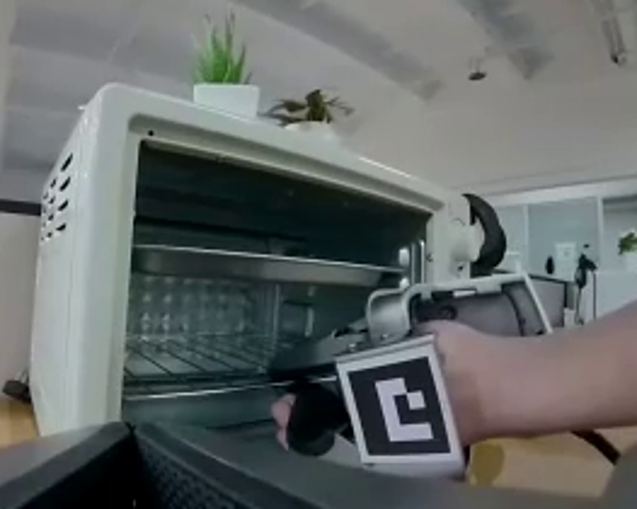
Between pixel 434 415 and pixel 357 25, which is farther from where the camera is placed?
pixel 357 25

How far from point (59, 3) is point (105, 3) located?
476mm

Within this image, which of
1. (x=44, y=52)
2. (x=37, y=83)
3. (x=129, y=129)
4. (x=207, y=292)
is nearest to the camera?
(x=129, y=129)

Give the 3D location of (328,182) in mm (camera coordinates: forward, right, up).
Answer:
(280, 8, 51)

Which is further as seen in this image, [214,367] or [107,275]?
[214,367]

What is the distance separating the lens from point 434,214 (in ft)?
1.307

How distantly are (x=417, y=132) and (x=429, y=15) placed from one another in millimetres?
1995

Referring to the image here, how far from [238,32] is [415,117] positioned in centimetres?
305.6

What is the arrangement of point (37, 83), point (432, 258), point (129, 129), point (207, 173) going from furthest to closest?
point (37, 83), point (432, 258), point (207, 173), point (129, 129)

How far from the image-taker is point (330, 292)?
47.9cm

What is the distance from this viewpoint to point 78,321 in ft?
0.478

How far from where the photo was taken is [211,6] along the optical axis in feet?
10.425

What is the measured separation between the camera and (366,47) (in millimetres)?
4474

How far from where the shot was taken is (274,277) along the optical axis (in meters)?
0.284

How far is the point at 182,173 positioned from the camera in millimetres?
228

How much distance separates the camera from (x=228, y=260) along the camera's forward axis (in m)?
0.248

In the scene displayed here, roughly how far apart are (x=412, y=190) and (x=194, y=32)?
4218mm

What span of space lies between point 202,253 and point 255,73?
4947mm

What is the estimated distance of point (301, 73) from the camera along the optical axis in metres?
4.729

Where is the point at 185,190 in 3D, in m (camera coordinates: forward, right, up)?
(0.263, -0.096, 0.049)

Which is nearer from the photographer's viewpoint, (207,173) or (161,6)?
(207,173)

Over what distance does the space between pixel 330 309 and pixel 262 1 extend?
12.820ft

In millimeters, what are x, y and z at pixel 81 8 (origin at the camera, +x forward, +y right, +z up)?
(2709, -2078, 2567)
